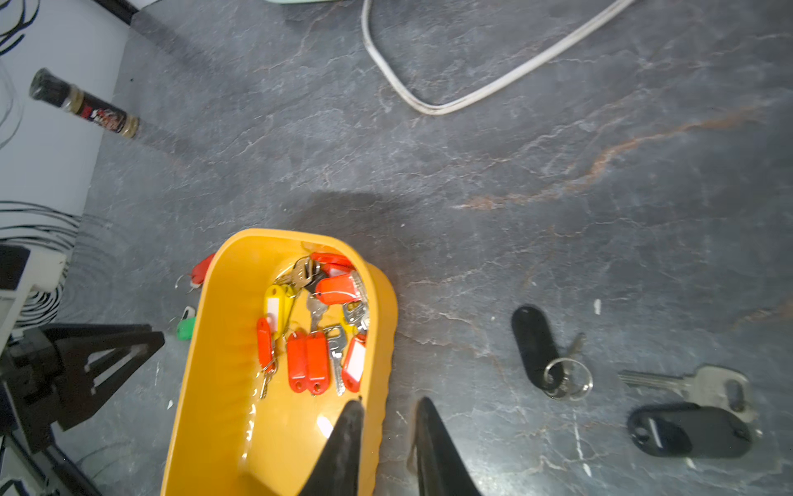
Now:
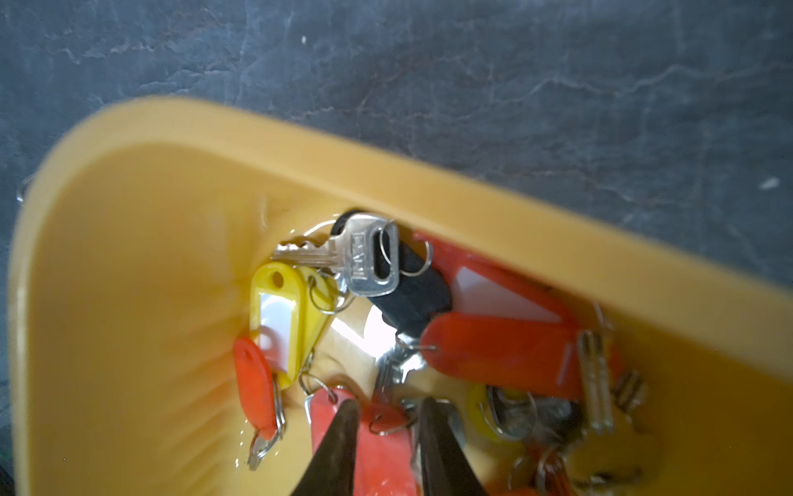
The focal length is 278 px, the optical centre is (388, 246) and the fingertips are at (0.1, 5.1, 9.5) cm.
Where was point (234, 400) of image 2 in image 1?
[255, 355]
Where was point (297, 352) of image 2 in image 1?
[281, 321]
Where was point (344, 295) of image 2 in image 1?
[298, 291]
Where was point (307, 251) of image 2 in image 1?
[285, 277]
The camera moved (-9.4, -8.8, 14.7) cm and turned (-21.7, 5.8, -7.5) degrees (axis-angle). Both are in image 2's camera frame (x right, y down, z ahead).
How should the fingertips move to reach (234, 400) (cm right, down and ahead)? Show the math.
Same point in image 1: (255, 355)
Lens distortion: small
Without the rotation = (255, 355) rotated by (21.7, -5.8, 7.5) degrees = (222, 228)
Shift in y = 228 − 400 = -172 px
Pixels from centre = 228 − 246 = -18 px
Depth = (focal length × move down − pixels from centre × move ahead) / shift = (278 × (-8.8) − (-18) × 14.7) / (-172) = (-2446.4 − (-264.6)) / (-172) = -2181.8 / (-172) = 12.7 cm
Right of the camera ≈ -7.0 cm
Down from the camera ≈ 6.5 cm
From the fingertips = (right, down, depth) − fingertips = (-7.0, 6.5, 12.7) − (0.1, 5.1, 9.5) = (-7.1, 1.4, 3.2) cm
Would the fingertips close on that exact spot? no
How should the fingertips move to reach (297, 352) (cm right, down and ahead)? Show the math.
Same point in image 1: (281, 321)
Lens distortion: small
Without the rotation = (281, 321) rotated by (21.7, -5.8, 7.5) degrees = (247, 198)
Shift in y = 198 − 352 = -154 px
Pixels from centre = 198 − 246 = -48 px
Depth = (focal length × move down − pixels from centre × move ahead) / shift = (278 × (-8.8) − (-48) × 14.7) / (-154) = (-2446.4 − (-705.6)) / (-154) = -1740.8 / (-154) = 11.3 cm
Right of the camera ≈ -3.7 cm
Down from the camera ≈ 4.0 cm
From the fingertips = (right, down, depth) − fingertips = (-3.7, 4.0, 11.3) − (0.1, 5.1, 9.5) = (-3.8, -1.1, 1.8) cm
Would the fingertips close on that exact spot? no
